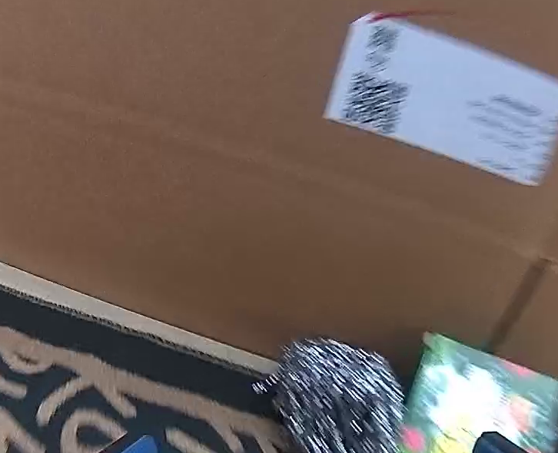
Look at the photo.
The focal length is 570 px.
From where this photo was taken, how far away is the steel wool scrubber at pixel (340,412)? Approximately 0.188 metres.
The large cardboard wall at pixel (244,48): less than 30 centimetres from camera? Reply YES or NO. YES
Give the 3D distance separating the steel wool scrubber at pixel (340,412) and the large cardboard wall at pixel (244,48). Looks like 0.129 metres.
